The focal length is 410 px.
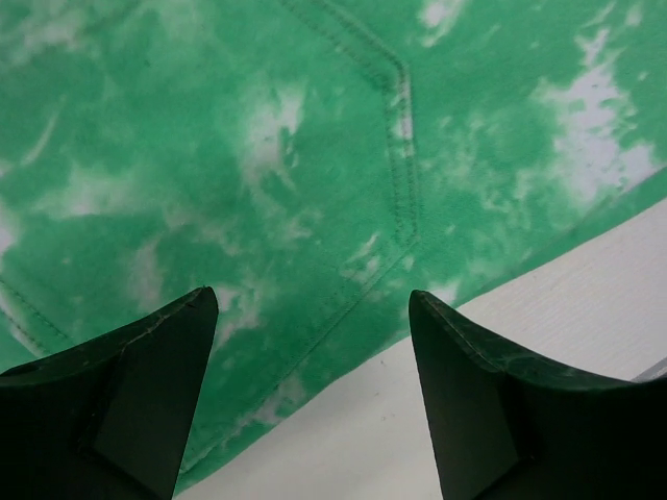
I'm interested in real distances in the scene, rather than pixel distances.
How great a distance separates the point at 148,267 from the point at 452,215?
0.129 metres

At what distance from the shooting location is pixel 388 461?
0.749 ft

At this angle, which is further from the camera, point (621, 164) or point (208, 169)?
point (621, 164)

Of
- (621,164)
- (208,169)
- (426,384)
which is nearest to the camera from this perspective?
(426,384)

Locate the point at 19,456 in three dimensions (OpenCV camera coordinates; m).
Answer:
(-0.045, 0.030, 0.060)

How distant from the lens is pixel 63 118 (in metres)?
0.145

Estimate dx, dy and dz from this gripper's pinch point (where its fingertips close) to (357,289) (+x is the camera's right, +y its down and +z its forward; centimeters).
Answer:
(1.9, -0.2, 2.9)

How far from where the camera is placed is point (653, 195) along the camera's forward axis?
0.197 meters

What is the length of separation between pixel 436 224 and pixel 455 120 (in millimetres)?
43

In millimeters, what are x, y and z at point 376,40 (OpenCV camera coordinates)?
(18, -77, 147)

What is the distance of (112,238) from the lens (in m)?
0.160

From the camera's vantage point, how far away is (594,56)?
0.171 meters

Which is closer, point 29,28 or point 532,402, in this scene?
point 532,402

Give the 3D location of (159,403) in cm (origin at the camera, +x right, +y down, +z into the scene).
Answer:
(-4.2, 3.8, 10.3)

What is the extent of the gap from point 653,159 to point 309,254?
6.73 inches

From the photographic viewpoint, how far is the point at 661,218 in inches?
8.26

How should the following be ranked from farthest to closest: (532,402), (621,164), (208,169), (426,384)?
(621,164), (208,169), (426,384), (532,402)

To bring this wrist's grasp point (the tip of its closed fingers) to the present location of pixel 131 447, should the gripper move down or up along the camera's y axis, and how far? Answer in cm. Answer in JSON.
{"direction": "down", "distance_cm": 2.6}

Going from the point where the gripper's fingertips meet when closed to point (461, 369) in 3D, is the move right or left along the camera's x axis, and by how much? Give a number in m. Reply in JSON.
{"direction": "right", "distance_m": 0.036}

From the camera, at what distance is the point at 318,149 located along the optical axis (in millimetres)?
158

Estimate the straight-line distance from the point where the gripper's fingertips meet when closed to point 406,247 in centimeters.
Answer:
5.2

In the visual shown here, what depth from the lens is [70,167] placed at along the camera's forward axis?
15.0 cm

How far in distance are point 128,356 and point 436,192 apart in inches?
5.17

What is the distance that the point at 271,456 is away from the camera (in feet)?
0.702

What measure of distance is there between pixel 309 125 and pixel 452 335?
9.6cm

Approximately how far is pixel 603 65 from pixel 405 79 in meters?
0.093

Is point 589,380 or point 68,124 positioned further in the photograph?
point 68,124
